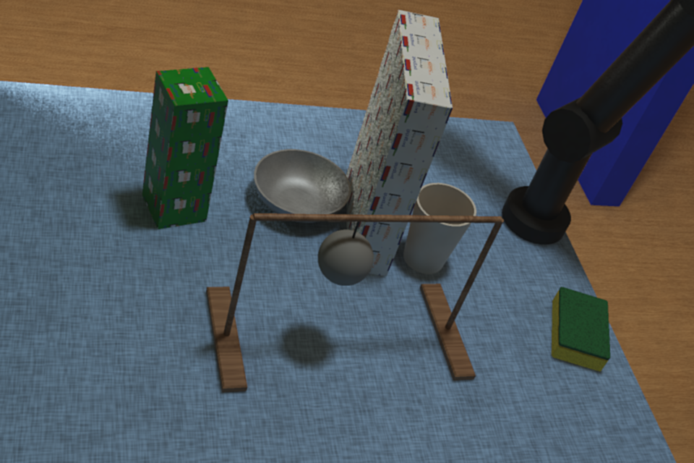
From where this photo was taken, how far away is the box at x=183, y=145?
In camera coordinates, the box at x=183, y=145 has a depth of 1.17 metres.
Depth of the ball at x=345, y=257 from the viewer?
As far as I can tell, the ball at x=345, y=257 is 1.05 metres from the camera.
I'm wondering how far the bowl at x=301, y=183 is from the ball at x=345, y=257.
distance from the ball at x=345, y=257 to the bowl at x=301, y=183 is roughly 0.36 metres
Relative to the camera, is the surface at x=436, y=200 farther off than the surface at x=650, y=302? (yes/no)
no
